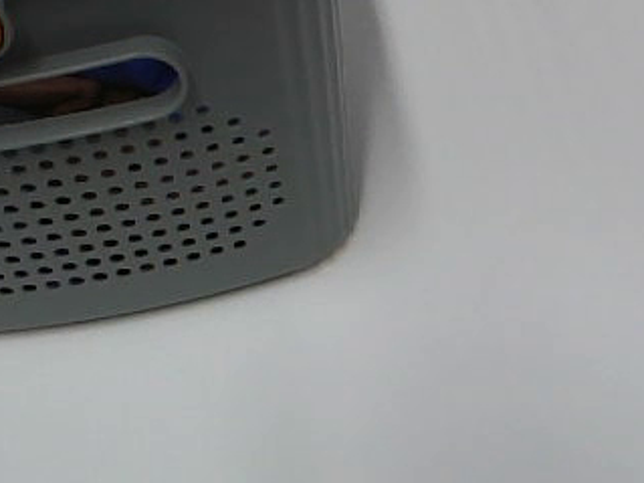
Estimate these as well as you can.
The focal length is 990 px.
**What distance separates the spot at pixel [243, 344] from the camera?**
44.2 cm.

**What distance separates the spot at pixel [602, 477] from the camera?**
38.3 cm.

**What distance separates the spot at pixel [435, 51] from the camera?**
55.5 cm.

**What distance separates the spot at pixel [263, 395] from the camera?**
42.4 cm.

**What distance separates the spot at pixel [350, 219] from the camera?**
46.5 cm.

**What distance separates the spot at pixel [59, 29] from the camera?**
31.9 cm.

